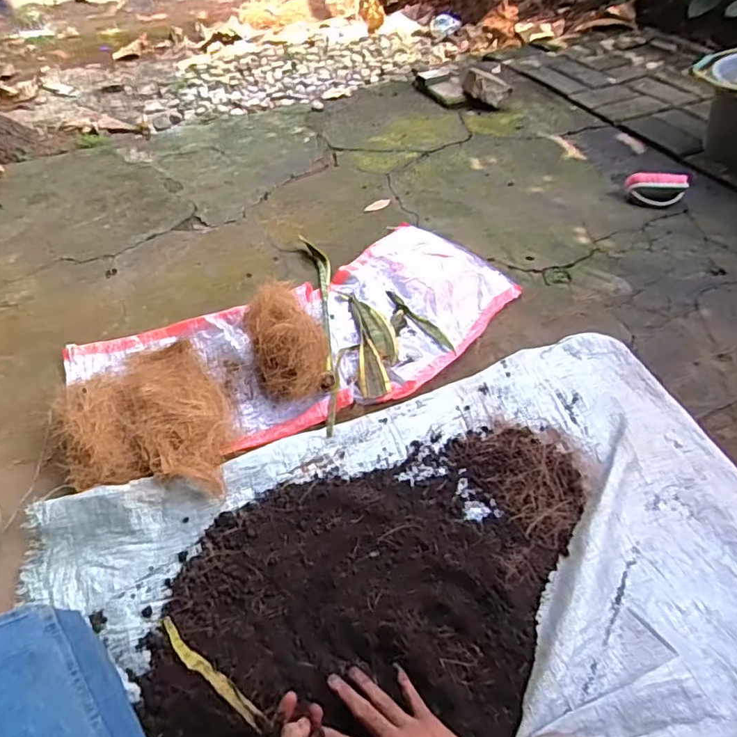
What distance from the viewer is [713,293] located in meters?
1.117

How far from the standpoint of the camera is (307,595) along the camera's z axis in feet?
2.146

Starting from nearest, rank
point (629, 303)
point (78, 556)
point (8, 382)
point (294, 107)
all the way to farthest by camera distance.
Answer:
point (78, 556)
point (8, 382)
point (629, 303)
point (294, 107)

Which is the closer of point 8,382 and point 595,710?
point 595,710

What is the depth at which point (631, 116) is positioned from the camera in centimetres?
171.5

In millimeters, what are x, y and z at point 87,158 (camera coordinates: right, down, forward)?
(-787, -588, 1444)

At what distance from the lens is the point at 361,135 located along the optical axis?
156.9 cm

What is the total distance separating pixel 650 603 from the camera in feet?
2.271

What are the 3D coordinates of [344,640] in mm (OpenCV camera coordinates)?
(-29, 303, 636)

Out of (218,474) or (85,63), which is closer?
(218,474)

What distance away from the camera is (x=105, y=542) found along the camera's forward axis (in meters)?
0.694

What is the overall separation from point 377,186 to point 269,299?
0.650 meters

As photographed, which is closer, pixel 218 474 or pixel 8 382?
pixel 218 474

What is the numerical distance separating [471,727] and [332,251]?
845 mm

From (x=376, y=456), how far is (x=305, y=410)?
0.135 metres

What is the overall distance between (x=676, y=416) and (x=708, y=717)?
0.407m

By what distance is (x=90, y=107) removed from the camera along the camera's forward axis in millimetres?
1738

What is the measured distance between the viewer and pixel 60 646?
58.0 centimetres

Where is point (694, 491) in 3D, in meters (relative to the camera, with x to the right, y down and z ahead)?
(0.439, 0.165, 0.795)

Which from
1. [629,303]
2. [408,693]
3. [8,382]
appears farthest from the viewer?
[629,303]

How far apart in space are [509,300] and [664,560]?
1.674ft

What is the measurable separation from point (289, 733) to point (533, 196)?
1.247 metres

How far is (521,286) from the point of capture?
1102 millimetres
